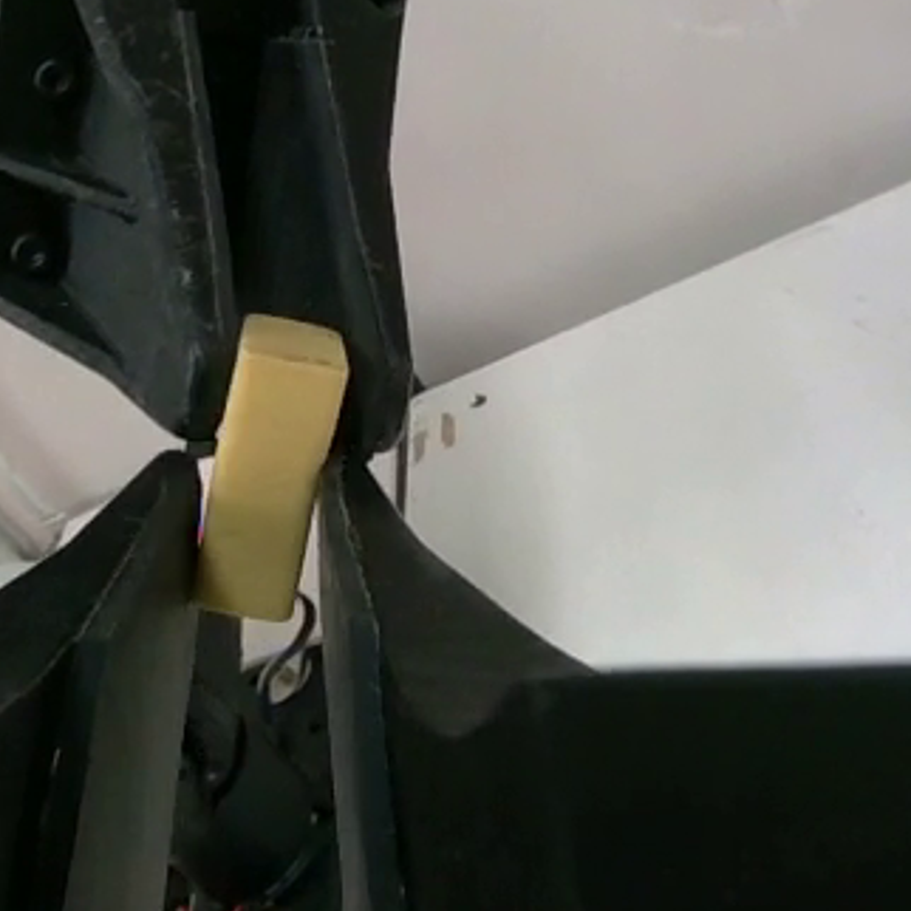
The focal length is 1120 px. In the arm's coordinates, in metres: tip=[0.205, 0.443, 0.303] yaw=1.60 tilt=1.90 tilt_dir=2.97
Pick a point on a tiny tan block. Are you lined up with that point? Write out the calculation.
Tiny tan block: at (289, 374)
Going straight down, the gripper lands at: (260, 469)
Error right in the picture ≈ 0.015 m
Error up in the picture ≈ -0.012 m (as if seen from straight overhead; perspective puts the point's pixel above the landing spot)
Picture right, in the arm's axes = (cos(yaw), sin(yaw)) = (cos(1.60), sin(1.60)) = (-0.029, 1.000)
Picture up, in the arm's axes = (-sin(yaw), cos(yaw)) = (-1.000, -0.029)
Move = error right × picture right + error up × picture up = 0.015 × (-0.029, 1.000) + (-0.012) × (-1.000, -0.029) = (0.012, 0.015) m
New position = tip + move = (0.205, 0.443) + (0.012, 0.015) = (0.217, 0.458) m
Distance to move = √(0.012² + 0.015²) = 0.019 m
Lined up (within 0.02 m)? 0.019 < 0.02, so yes
